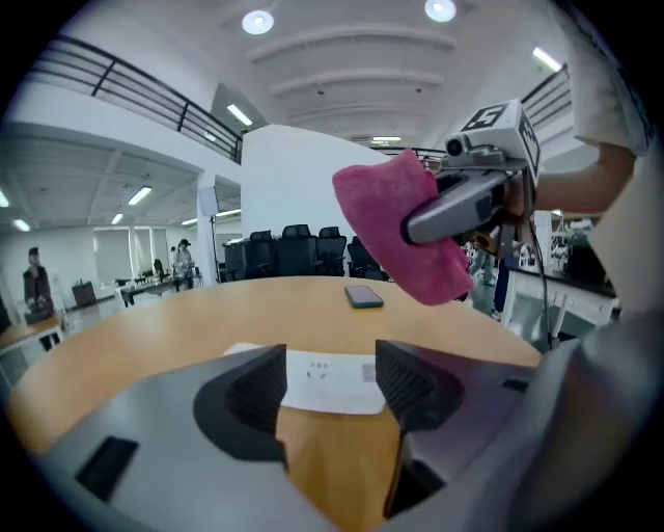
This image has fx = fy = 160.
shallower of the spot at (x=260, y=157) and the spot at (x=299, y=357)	The spot at (x=299, y=357)
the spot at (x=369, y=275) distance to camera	2.26 m
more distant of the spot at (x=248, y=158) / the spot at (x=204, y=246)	The spot at (x=248, y=158)
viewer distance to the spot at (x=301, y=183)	3.03 m
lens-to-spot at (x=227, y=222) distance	5.52 m
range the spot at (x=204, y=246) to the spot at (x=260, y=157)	2.42 m
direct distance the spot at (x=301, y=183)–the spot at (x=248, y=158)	1.71 m
